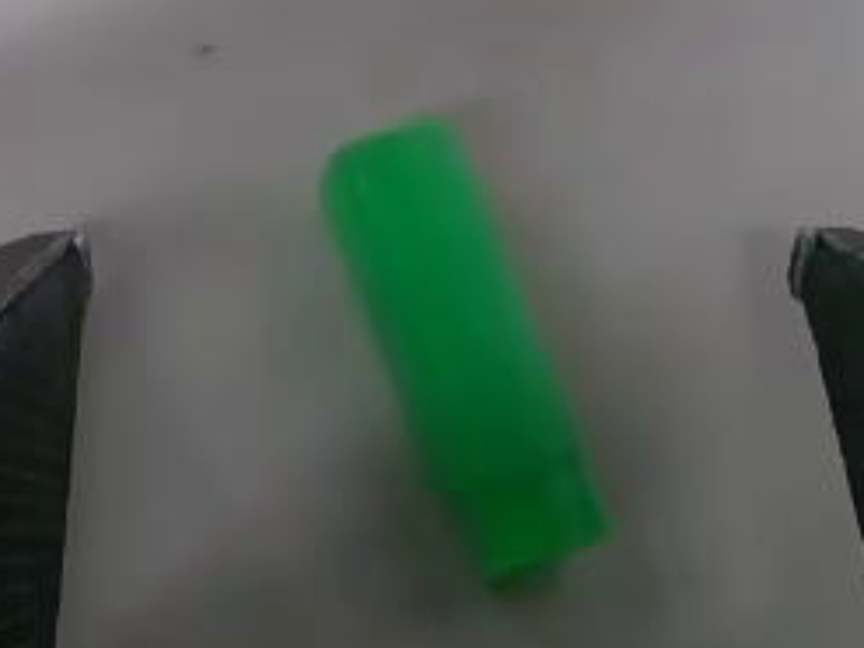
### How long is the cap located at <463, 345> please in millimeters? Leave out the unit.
33

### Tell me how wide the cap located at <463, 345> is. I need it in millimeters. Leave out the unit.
11

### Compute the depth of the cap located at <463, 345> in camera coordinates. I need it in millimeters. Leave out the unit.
98

